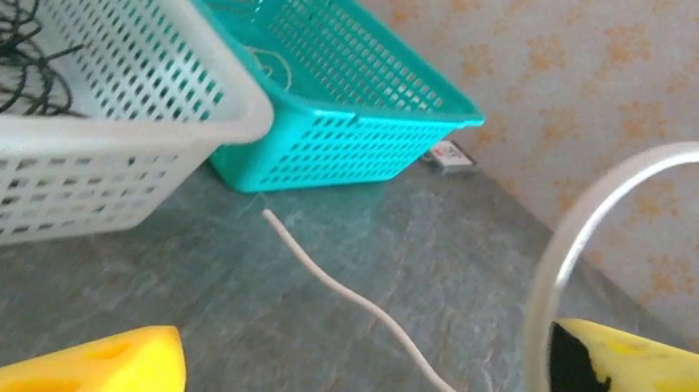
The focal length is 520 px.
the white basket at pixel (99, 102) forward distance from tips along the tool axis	26.2cm
